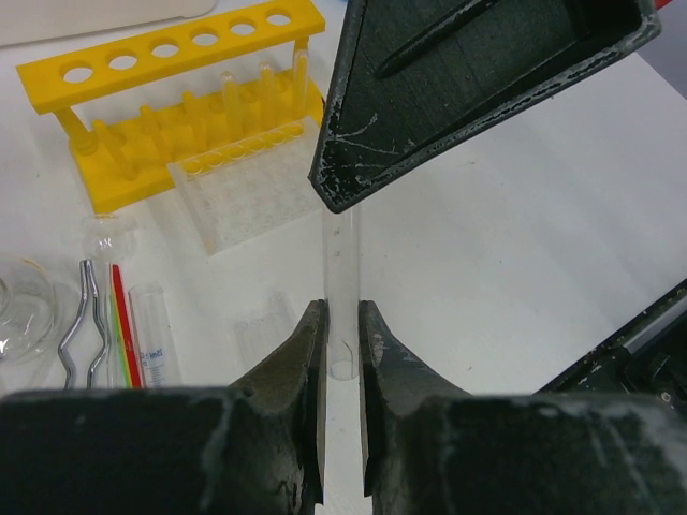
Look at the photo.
Camera distance of the point at (76, 499) in centimetres? A rough figure will do. Answer in a sentence.
Answer: The point at (76, 499) sits about 3 centimeters away.
How far does the point at (412, 71) lie from the point of view of this shot in centimetres? A rough figure will do. Tell me briefly.
Answer: Somewhere near 10 centimeters.
i need the depth for the point at (309, 232)
Measure in centimetres. A rough figure will do. Answer in a sentence.
Answer: Its depth is about 37 centimeters.
How far into the scene is the point at (84, 180), counting from the camera in centimetres? A rough figure will do. Answer in a sentence.
Answer: It's about 36 centimeters away.
Find the distance between the point at (198, 37) and the camera. Measure in centimetres. A rough figure will do. Tell me briefly.
Answer: Estimated at 35 centimeters.
Which would the camera see as farther away: the point at (142, 236) or the point at (642, 151)? Answer in a sentence.
Answer: The point at (642, 151) is the farther one.
